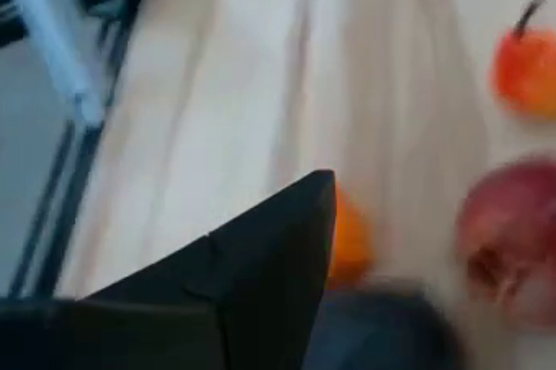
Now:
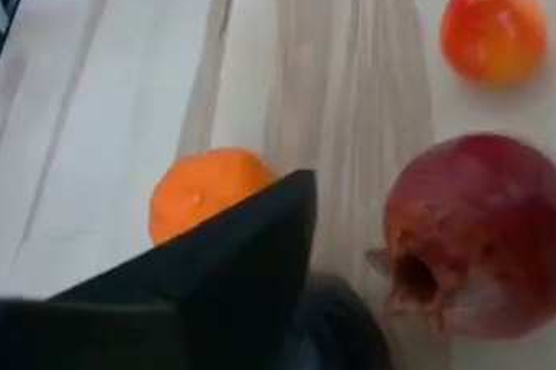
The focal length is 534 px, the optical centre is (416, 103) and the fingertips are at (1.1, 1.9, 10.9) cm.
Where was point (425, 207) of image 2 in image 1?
[488, 219]
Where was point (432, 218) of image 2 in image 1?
[494, 228]
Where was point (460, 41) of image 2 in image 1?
[508, 81]
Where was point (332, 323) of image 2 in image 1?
[415, 322]
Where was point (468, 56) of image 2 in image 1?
[516, 93]
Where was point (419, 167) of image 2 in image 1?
[481, 189]
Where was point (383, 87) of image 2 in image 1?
[443, 126]
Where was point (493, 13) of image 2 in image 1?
[535, 56]
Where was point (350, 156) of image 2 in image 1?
[420, 184]
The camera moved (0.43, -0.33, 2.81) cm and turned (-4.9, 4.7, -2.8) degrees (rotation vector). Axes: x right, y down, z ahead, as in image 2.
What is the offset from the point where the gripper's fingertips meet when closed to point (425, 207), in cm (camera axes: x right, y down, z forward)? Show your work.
In image 1: (488, 219)
Lens distortion: small
Corrected for the turn = (488, 219) rotated by (4.9, -4.7, 2.8) degrees = (439, 174)
Disparity in y = 174 - 207 = -33 px
Pixels from centre = 174 - 103 = 71 px
Depth = (focal length * move down - pixels from centre * move ahead) / disparity = (534 * (-0.33) - 71 * 2.81) / (-33) = (-176.22 - 199.51) / (-33) = -375.73 / (-33) = 11.4 cm
Right of the camera = (x - centre x) * depth / focal length = (425 - 416) * 11.4 / 534 = 0.2 cm
Down from the camera = (y - centre y) * depth / focal length = (207 - 103) * 11.4 / 534 = 2.2 cm
Offset = (right, down, depth) - fingertips = (0.2, 2.2, 11.4) - (1.1, 1.9, 10.9) = (-0.9, 0.3, 0.5) cm
Would closing now pinch that exact spot? yes
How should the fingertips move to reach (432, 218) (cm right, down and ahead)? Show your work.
In image 1: (494, 228)
Lens distortion: small
Corrected for the turn = (494, 228) rotated by (4.9, -4.7, 2.8) degrees = (444, 182)
Disparity in y = 182 - 218 = -36 px
Pixels from centre = 182 - 103 = 79 px
Depth = (focal length * move down - pixels from centre * move ahead) / disparity = (534 * (-0.33) - 79 * 2.81) / (-36) = (-176.22 - 221.99) / (-36) = -398.21 / (-36) = 11.1 cm
Right of the camera = (x - centre x) * depth / focal length = (432 - 416) * 11.1 / 534 = 0.3 cm
Down from the camera = (y - centre y) * depth / focal length = (218 - 103) * 11.1 / 534 = 2.4 cm
Offset = (right, down, depth) - fingertips = (0.3, 2.4, 11.1) - (1.1, 1.9, 10.9) = (-0.8, 0.5, 0.2) cm
Would closing now pinch that exact spot? yes
